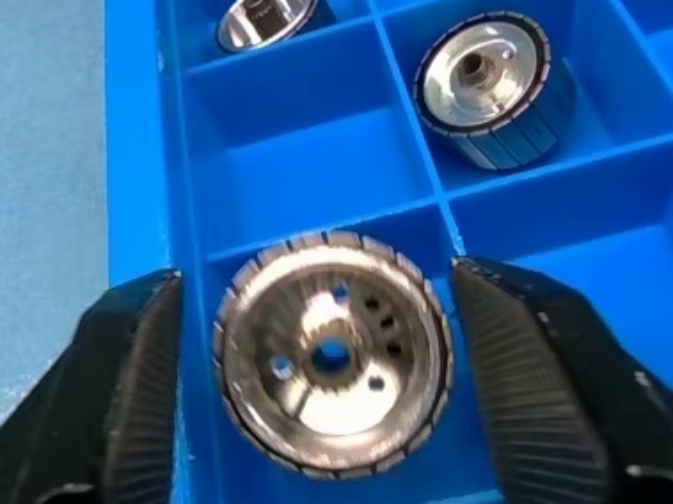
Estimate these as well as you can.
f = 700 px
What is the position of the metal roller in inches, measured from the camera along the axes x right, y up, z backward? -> 0.6, -1.4, -5.2
